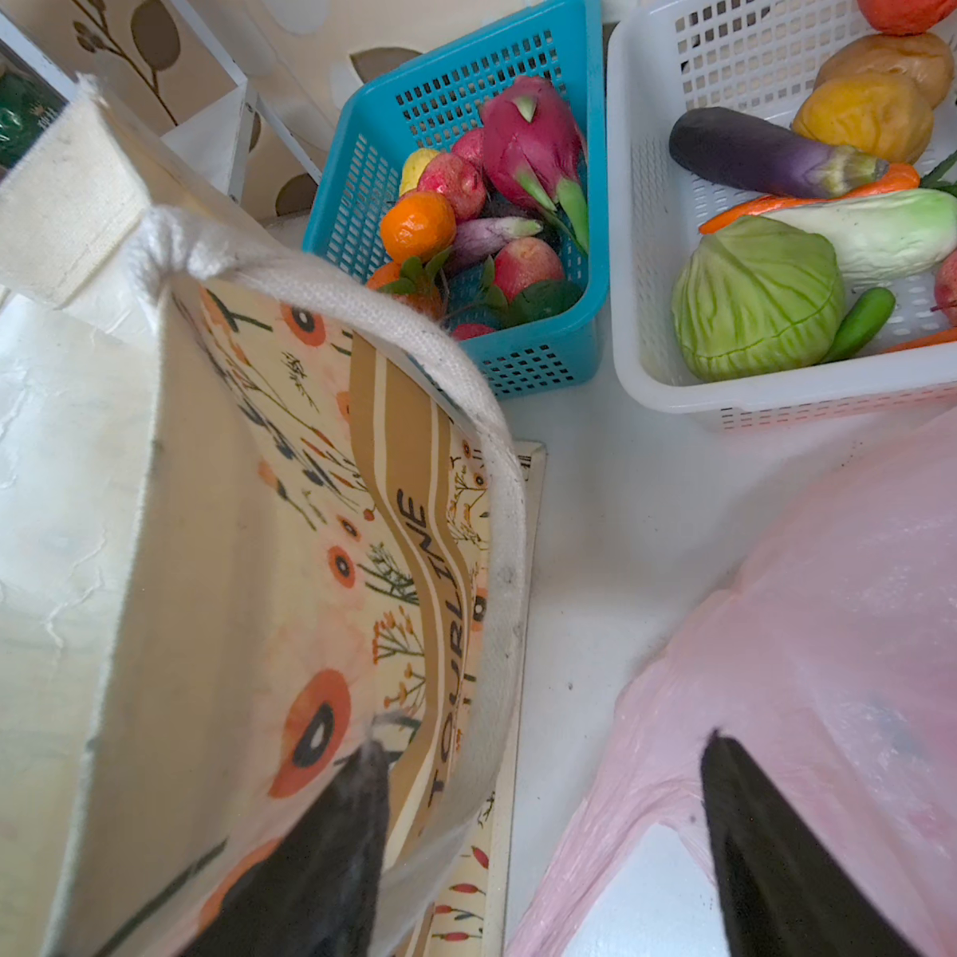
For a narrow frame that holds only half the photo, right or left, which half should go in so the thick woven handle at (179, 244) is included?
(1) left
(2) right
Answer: (1)
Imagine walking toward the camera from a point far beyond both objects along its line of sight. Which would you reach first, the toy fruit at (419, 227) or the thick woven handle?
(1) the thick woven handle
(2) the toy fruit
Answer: (2)
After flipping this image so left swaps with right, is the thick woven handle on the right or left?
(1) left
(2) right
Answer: (2)
